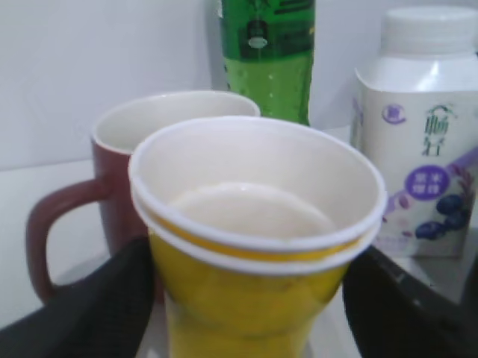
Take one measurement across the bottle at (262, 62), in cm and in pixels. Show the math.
Physical size ≈ 5.4 cm
Edges: (225, 62), (312, 62)
Size in pixels = 312 − 225 = 87 px
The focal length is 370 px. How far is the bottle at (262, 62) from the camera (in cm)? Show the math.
Distance from the camera = focal length × physical size / size in pixels = 370 × 5.4 / 87 = 23.0 cm
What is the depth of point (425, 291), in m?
0.086
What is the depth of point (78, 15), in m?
0.279
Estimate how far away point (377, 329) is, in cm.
9.5
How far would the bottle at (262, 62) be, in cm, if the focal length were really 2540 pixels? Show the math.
Distance from the camera = focal length × physical size / size in pixels = 2540 × 5.4 / 87 = 157.7 cm
